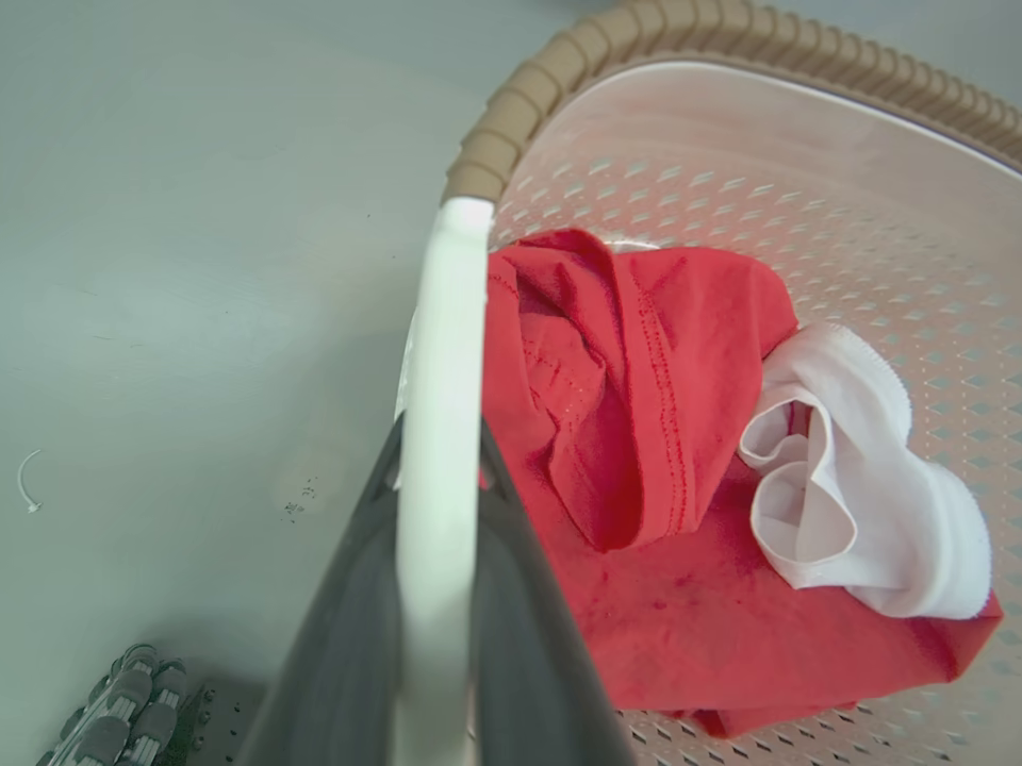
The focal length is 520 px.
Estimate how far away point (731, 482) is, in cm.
20.5
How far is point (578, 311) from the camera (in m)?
0.164
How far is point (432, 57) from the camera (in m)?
0.346
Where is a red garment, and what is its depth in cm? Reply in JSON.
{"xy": [635, 445], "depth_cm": 16.7}
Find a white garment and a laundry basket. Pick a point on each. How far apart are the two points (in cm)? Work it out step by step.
White garment: pixel (858, 510), depth: about 18.0 cm
Laundry basket: pixel (818, 161), depth: about 16.0 cm
Offset across the image: about 11.9 cm
Depth offset = 18.0 - 16.0 = 2.0 cm
Total distance = sqrt(offset across the image^2 + depth offset^2) = sqrt(11.9^2 + 2.0^2) = 12.1 cm
